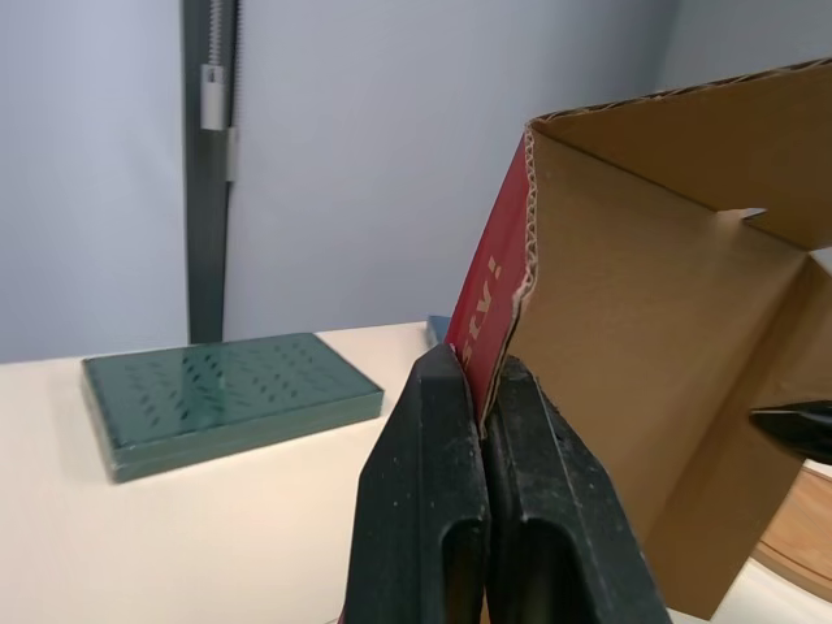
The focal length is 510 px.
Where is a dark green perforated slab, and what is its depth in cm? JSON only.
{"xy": [174, 408], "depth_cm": 40.0}
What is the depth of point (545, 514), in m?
0.057
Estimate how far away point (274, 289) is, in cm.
79.4
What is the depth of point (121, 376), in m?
0.432
